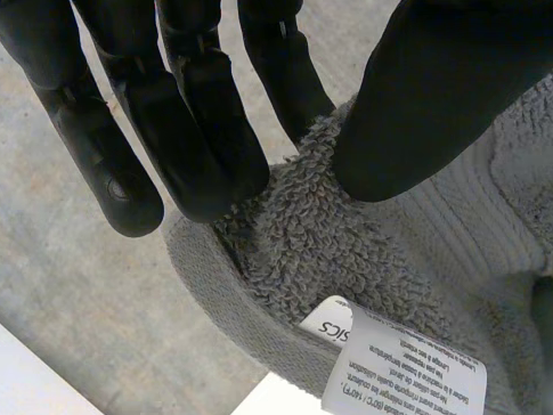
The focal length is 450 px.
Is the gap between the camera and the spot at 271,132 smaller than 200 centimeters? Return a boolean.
true

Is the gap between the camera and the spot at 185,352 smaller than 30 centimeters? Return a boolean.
false

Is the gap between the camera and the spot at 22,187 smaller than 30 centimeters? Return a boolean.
false

